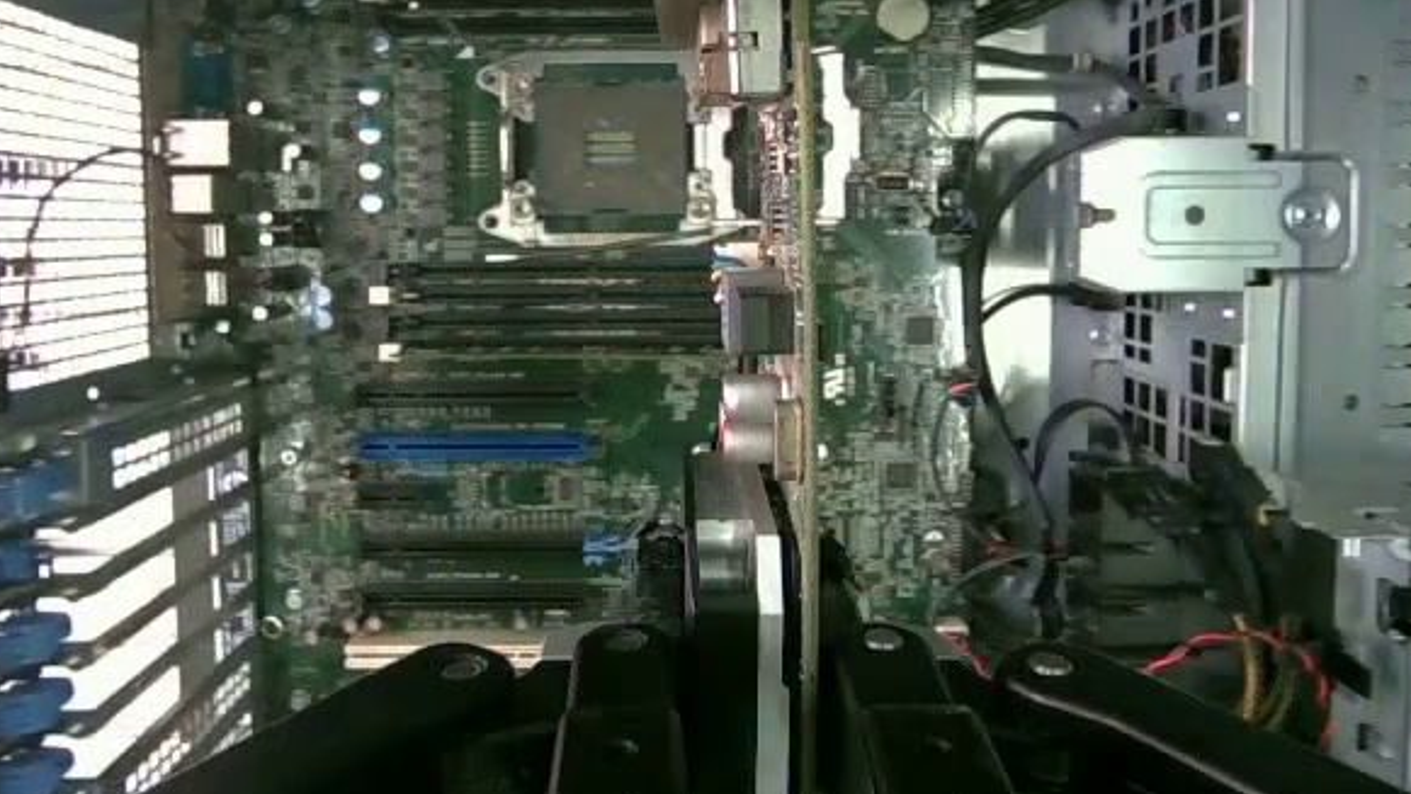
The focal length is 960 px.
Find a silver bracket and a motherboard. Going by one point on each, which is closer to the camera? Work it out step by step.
Silver bracket: at (1181, 212), depth: about 29.5 cm
Motherboard: at (491, 236), depth: about 37.4 cm
Comparison: 29.5 < 37.4
Closer to the camera: silver bracket
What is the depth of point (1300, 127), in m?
0.295
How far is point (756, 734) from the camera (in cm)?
11.2
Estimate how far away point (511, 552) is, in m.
0.381
